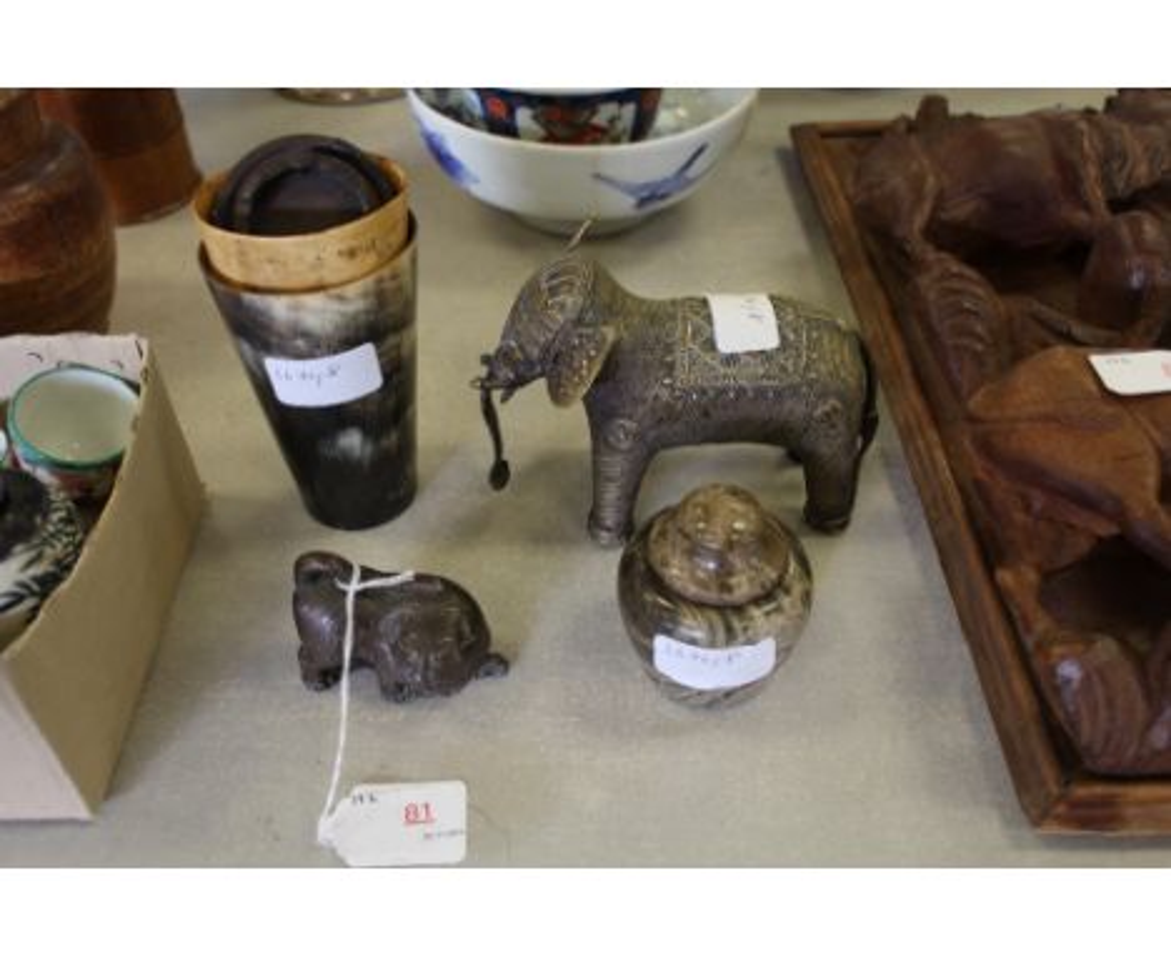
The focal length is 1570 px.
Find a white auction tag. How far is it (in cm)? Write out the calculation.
Pixel: (399, 824)
Edge pixels: (319, 832), (466, 819)
Size in the image = sqrt((466 - 319)^2 + (832 - 819)^2) = 148 px
Real size: about 5.0 cm
Distance = focal length * real size / size in the image = 1570 * 5.0 / 148 = 53.0 cm
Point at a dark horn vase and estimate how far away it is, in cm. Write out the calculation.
Pixel: (304, 364)
Edge pixels: (309, 291), (376, 524)
Size in the image = sqrt((376 - 309)^2 + (524 - 291)^2) = 242 px
Real size: about 8.7 cm
Distance = focal length * real size / size in the image = 1570 * 8.7 / 242 = 56.4 cm
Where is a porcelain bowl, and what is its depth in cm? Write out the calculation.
Pixel: (586, 166)
Edge pixels: (441, 166), (731, 148)
Size in the image = sqrt((731 - 441)^2 + (166 - 148)^2) = 291 px
Real size: about 13.1 cm
Distance = focal length * real size / size in the image = 1570 * 13.1 / 291 = 70.7 cm
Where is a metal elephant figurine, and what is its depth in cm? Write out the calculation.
Pixel: (684, 384)
Edge pixels: (499, 349), (874, 429)
Size in the image = sqrt((874 - 499)^2 + (429 - 349)^2) = 383 px
Real size: about 13.7 cm
Distance = focal length * real size / size in the image = 1570 * 13.7 / 383 = 56.2 cm
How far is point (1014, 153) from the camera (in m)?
0.683
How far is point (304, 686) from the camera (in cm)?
56.9
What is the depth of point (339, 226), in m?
0.527
